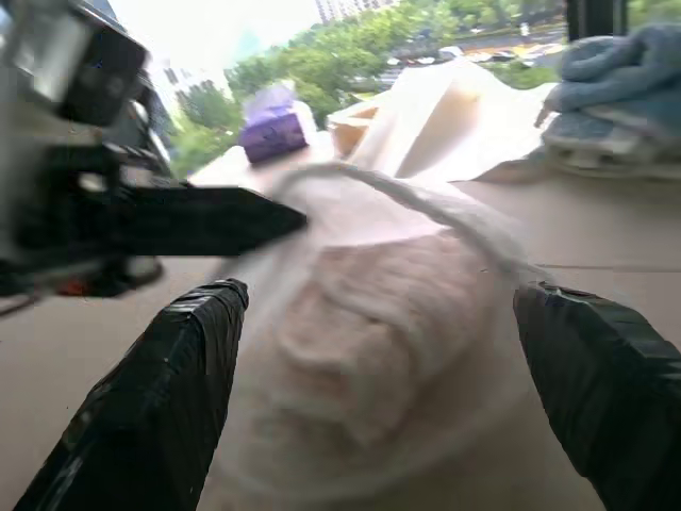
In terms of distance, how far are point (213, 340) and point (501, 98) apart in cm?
44.7

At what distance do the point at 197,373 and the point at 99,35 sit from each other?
0.464ft

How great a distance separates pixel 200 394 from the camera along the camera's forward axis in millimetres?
69

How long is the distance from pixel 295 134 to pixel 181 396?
66.2cm

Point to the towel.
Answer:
(371,331)

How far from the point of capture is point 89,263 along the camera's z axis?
0.158 meters

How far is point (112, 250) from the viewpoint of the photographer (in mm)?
160

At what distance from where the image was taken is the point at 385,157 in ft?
1.435

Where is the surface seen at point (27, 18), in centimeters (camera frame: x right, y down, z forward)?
(-10.4, -8.1, 13.9)

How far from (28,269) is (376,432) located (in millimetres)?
147

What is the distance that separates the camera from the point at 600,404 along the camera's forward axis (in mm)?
66

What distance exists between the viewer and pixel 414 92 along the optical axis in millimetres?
466

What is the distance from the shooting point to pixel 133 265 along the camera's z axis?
16.9cm

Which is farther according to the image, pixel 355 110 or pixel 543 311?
pixel 355 110

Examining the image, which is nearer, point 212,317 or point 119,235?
point 212,317

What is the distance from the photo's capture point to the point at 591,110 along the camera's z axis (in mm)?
307

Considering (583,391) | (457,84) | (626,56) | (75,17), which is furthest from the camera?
(457,84)

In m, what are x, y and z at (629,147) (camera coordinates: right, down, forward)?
(0.209, -0.079, 0.296)
